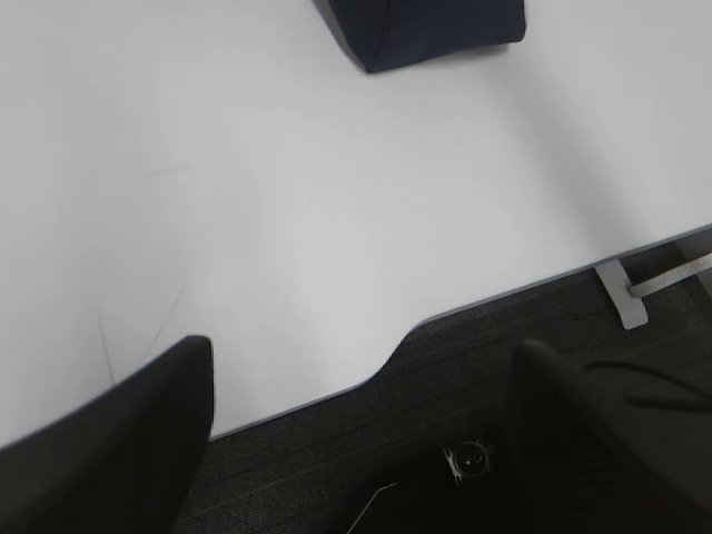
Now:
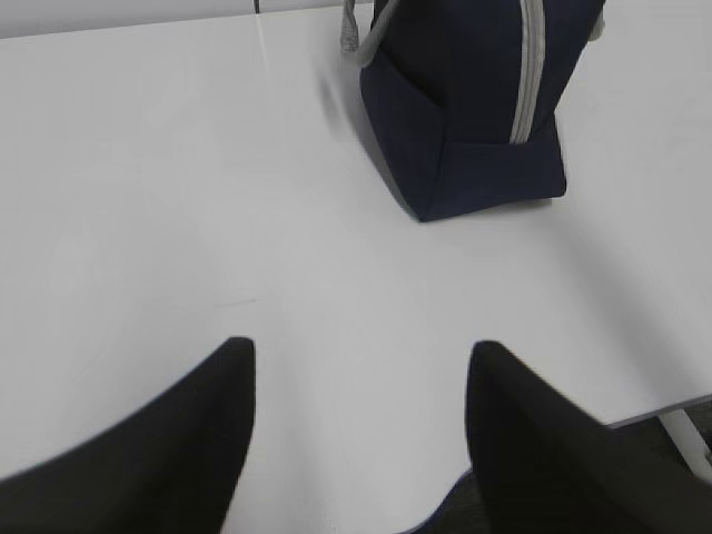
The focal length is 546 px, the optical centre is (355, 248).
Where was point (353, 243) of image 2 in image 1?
[295, 100]
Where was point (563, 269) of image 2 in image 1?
[516, 124]
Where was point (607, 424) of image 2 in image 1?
[548, 278]
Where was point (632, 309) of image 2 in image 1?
[581, 164]
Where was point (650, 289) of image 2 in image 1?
[601, 142]
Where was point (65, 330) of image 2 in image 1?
out of view
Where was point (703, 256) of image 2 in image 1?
[657, 105]
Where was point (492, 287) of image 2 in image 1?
[443, 146]
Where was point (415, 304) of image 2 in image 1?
[364, 167]
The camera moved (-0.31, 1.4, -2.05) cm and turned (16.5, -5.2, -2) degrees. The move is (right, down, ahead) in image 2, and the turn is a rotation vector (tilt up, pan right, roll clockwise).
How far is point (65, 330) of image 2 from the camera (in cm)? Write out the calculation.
In image 1: out of view, so can't triangulate
Depth ≈ 39.0 cm
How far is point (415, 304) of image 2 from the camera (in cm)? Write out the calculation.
In image 1: (364, 167)
Lens distortion: small
Without the rotation = (364, 167) rotated by (-16.5, 5.2, 2) degrees = (414, 327)
Disparity in y = 327 - 304 = 23 px
Pixels from centre = 327 - 248 = 79 px
Depth = (focal length · move down - pixels from centre · move ahead) / disparity = (546 · 1.4 - 79 · (-2.05)) / 23 = (764.4 - (-161.95)) / 23 = 926.35 / 23 = 40.3 cm
